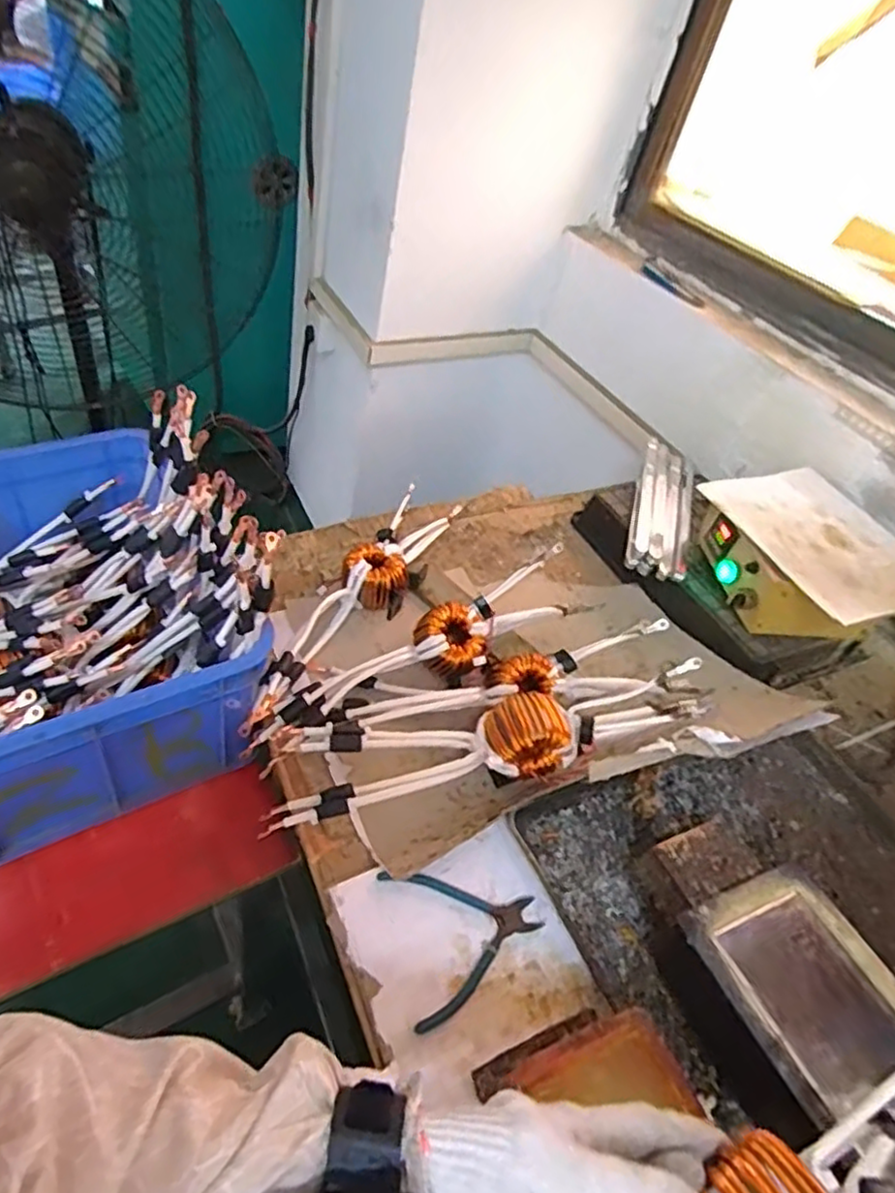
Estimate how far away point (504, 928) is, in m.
0.581
